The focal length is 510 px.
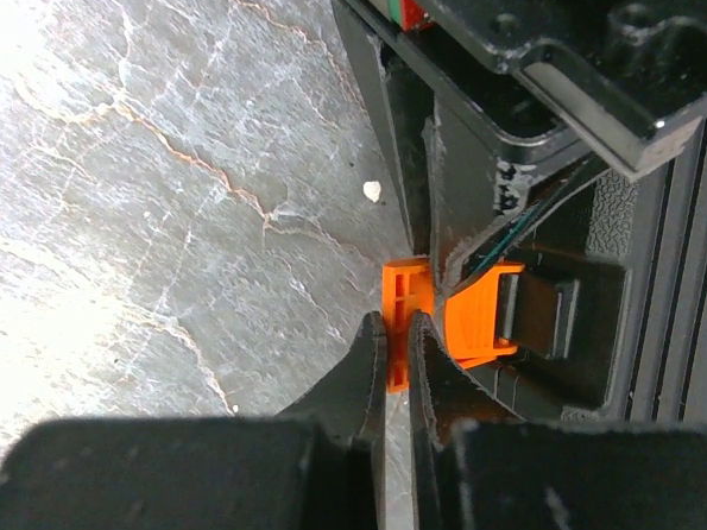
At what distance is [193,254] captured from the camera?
16.1cm

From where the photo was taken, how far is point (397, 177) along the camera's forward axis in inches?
5.14

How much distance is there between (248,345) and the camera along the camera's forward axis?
173mm

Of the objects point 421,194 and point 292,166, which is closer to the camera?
point 421,194

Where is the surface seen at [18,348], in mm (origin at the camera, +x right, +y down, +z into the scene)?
(-93, 23, 152)

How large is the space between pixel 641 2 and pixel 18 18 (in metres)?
0.145

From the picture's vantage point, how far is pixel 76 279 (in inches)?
6.02

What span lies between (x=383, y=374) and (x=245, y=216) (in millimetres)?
84

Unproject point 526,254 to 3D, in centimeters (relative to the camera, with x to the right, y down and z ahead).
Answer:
(5.5, -0.3, 15.9)

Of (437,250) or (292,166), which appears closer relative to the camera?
(437,250)

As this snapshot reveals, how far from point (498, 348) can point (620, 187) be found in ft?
0.210

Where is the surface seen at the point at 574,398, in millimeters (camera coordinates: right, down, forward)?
(67, 40, 149)

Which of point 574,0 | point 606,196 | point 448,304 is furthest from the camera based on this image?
point 448,304

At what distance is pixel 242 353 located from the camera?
173 millimetres

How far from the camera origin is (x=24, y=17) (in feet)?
0.446

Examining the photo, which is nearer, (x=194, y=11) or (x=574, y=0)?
(x=574, y=0)

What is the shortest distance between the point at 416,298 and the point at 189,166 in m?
0.077

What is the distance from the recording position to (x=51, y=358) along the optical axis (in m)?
0.156

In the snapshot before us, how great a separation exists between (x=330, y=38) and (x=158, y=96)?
0.176ft

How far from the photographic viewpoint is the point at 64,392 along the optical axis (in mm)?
159

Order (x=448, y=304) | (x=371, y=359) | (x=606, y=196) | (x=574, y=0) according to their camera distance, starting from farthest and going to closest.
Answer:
(x=448, y=304) > (x=606, y=196) > (x=371, y=359) > (x=574, y=0)

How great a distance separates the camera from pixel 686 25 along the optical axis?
0.173 ft
